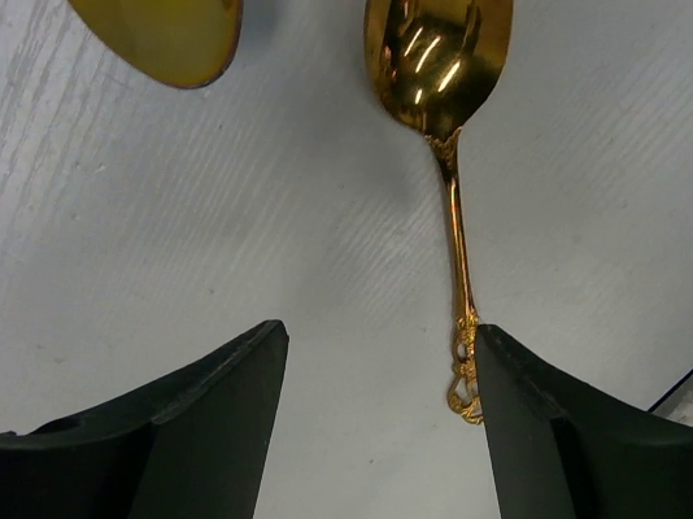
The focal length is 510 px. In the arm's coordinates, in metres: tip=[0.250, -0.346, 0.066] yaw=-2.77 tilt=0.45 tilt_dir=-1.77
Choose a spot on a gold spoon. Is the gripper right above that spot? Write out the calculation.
Gold spoon: pixel (437, 16)
Spot straight below the gripper: (355, 266)
Offset right in the picture ≈ 0.020 m
Offset up in the picture ≈ 0.082 m
Picture right, in the arm's axes = (cos(yaw), sin(yaw)) = (cos(-2.77), sin(-2.77)) = (-0.932, -0.363)
Picture up, in the arm's axes = (-sin(yaw), cos(yaw)) = (0.363, -0.932)
Move = offset right × picture right + offset up × picture up = 0.020 × (-0.932, -0.363) + 0.082 × (0.363, -0.932) = (0.011, -0.084) m
Target = tip + move = (0.250, -0.346) + (0.011, -0.084) = (0.261, -0.430) m
Distance to move = √(0.011² + (-0.084)²) = 0.085 m
Lined up (within 0.02 m)? 0.085 ≥ 0.02, so no
